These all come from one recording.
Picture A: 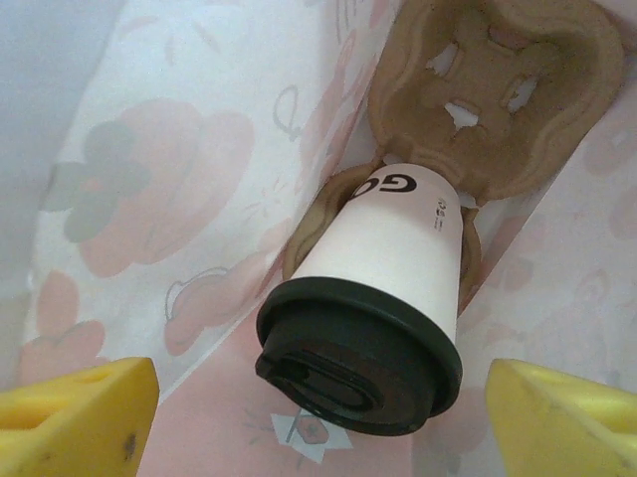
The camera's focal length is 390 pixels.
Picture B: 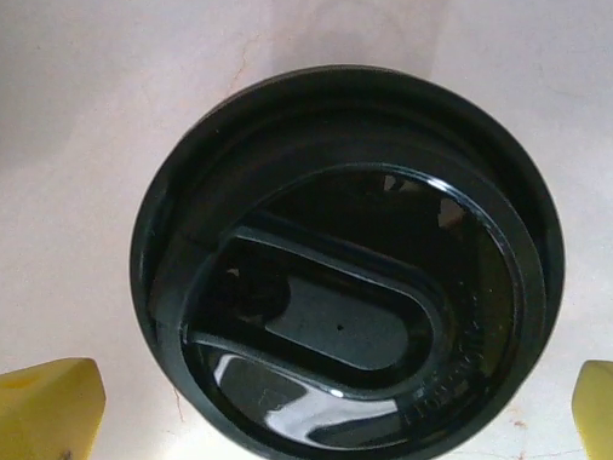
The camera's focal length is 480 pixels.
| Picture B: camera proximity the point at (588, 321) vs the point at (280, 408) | The point at (280, 408) |
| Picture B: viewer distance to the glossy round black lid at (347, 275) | 9.3 centimetres |
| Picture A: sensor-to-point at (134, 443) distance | 8.6 centimetres |
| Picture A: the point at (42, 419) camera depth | 7.3 centimetres |
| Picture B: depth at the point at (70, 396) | 8.9 centimetres |
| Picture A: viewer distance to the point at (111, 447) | 7.6 centimetres |
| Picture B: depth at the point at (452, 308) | 9.5 centimetres |
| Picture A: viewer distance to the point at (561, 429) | 6.7 centimetres |
